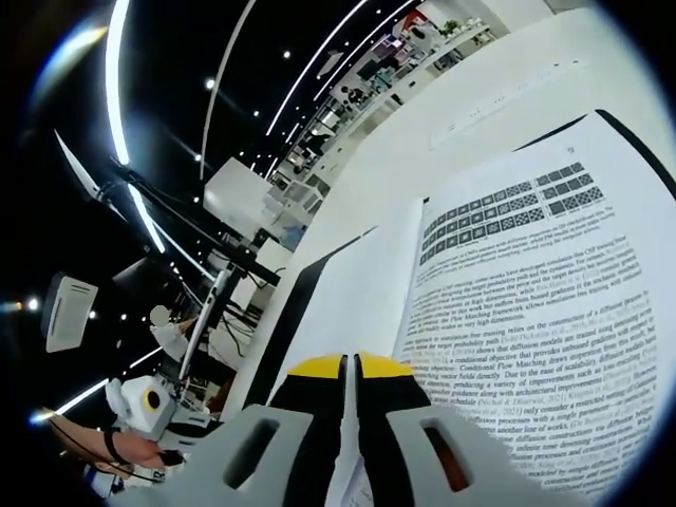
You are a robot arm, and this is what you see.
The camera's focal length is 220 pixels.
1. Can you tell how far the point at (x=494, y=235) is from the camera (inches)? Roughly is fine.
~4 inches
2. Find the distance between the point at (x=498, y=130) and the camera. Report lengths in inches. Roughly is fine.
~6 inches
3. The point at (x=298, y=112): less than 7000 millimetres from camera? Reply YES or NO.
YES
